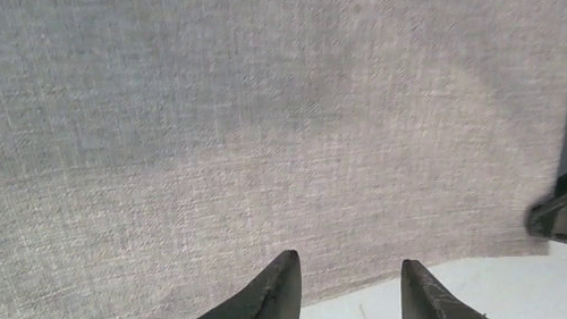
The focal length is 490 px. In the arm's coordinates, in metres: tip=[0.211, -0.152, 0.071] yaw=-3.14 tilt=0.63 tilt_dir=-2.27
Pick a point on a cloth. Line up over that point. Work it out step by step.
Cloth: at (171, 106)
Spot straight below the gripper: (284, 200)
Gap right in the picture ≈ -0.038 m
Gap up in the picture ≈ 0.043 m
Picture right, in the arm's axes = (cos(yaw), sin(yaw)) = (cos(-3.14), sin(-3.14)) = (-1.000, -0.002)
Picture up, in the arm's axes = (-sin(yaw), cos(yaw)) = (0.002, -1.000)
Move = gap right * picture right + gap up * picture up = -0.038 * (-1.000, -0.002) + 0.043 * (0.002, -1.000) = (0.038, -0.043) m
Goal = tip + move = (0.211, -0.152) + (0.038, -0.043) = (0.249, -0.195) m
Distance to move = sqrt(0.038^2 + (-0.043)^2) = 0.057 m
Lined up to begin with (within 0.02 m)? 0.057 >= 0.02, so no
